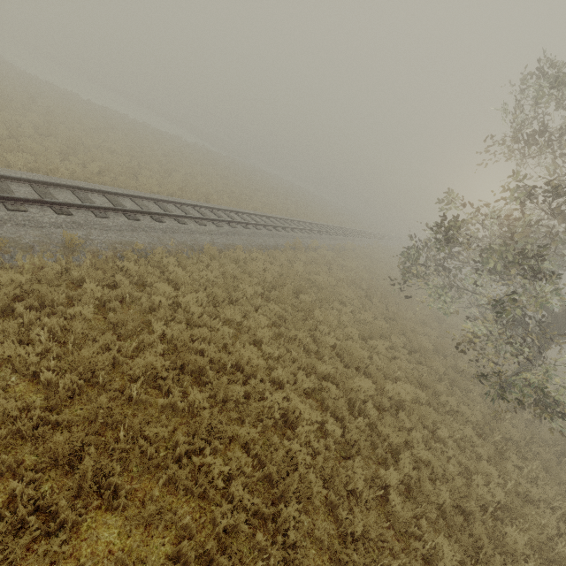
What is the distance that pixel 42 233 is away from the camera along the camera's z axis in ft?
25.0

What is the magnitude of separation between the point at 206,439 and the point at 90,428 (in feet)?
6.42

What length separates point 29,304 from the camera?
5945 millimetres

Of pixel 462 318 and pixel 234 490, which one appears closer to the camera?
pixel 234 490

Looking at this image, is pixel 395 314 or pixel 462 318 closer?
pixel 395 314

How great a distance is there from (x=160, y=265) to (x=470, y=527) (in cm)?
1041

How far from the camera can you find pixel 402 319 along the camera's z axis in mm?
14852

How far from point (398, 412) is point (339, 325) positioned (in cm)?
382

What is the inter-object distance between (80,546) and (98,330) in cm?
395

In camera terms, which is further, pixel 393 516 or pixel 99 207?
pixel 99 207

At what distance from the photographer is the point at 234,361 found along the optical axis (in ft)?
23.4

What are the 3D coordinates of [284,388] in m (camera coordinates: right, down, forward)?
(0.03, 2.69, 7.21)

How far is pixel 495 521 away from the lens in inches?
264

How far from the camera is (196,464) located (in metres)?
4.54

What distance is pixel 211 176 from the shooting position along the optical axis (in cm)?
2597

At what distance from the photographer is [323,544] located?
4707 millimetres

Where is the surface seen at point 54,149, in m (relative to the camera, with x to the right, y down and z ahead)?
(-11.10, -6.51, 13.74)

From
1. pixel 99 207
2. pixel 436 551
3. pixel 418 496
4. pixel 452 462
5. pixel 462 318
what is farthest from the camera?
pixel 462 318

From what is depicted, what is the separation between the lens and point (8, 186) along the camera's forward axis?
332 inches

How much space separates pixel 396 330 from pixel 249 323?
298 inches

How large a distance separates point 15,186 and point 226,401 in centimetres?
927

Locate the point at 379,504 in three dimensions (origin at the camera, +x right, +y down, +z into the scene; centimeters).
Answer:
(201, 459, 587)

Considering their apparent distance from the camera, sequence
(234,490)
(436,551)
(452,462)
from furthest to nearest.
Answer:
(452,462) > (436,551) > (234,490)
